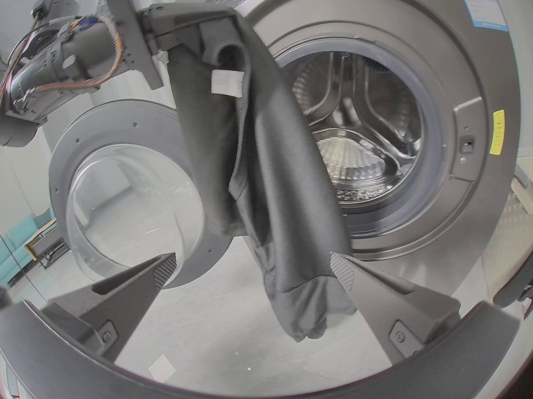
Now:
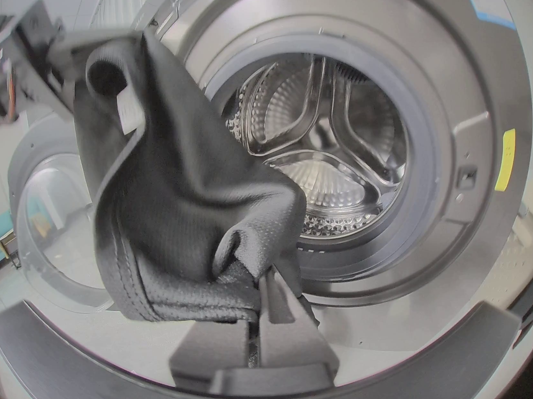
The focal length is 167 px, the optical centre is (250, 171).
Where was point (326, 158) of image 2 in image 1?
[349, 134]
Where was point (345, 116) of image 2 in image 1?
[366, 95]
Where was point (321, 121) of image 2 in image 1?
[344, 101]
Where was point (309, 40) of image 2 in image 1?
[346, 43]
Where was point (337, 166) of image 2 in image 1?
[359, 141]
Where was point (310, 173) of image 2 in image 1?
[333, 150]
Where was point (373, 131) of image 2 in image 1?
[390, 109]
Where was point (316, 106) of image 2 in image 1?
[338, 88]
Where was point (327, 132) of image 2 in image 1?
[349, 111]
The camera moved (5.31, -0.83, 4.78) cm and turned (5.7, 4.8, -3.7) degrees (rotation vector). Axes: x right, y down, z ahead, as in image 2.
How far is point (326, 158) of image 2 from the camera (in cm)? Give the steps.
Same point in image 1: (349, 134)
Lens distortion: too large to triangulate
Estimated depth ≈ 43.7 cm
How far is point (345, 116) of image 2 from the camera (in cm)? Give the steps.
Same point in image 1: (366, 95)
Lens distortion: too large to triangulate
Estimated depth ≈ 36.0 cm
